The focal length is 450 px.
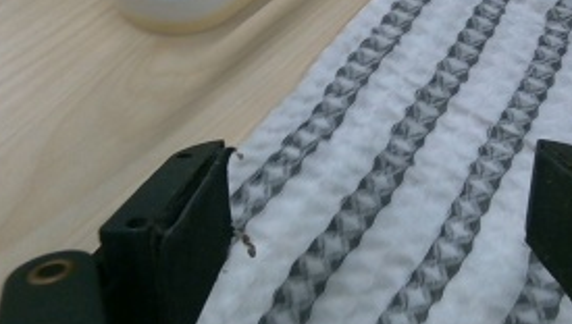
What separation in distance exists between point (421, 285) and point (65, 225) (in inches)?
5.07

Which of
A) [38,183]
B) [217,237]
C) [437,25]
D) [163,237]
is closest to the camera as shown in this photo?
[163,237]

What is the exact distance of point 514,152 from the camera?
0.582 ft

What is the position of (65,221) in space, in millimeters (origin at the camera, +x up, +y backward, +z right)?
(-21, -174, -78)

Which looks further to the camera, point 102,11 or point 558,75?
point 102,11

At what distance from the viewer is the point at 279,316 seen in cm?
15.7

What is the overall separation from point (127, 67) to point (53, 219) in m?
0.070

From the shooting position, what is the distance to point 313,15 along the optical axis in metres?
0.216

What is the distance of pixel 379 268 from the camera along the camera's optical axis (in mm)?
163

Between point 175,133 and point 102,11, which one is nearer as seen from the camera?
point 175,133

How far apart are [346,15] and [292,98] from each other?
0.056 meters

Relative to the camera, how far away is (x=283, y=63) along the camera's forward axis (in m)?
0.204

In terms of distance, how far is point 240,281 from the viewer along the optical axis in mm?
163

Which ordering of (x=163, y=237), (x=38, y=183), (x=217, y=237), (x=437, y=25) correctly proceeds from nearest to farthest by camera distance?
1. (x=163, y=237)
2. (x=217, y=237)
3. (x=38, y=183)
4. (x=437, y=25)

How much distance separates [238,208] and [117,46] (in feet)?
0.315

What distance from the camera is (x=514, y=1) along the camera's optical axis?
0.684 feet

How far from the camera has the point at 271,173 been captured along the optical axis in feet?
0.590

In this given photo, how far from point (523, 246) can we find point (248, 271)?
0.102 metres

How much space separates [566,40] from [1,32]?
0.260 meters

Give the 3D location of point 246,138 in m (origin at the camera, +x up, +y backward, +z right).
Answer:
(0.010, -0.187, -0.015)

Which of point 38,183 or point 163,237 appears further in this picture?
point 38,183

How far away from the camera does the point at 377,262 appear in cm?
16.4

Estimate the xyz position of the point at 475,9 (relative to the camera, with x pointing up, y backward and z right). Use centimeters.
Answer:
(7.4, -20.6, 9.2)
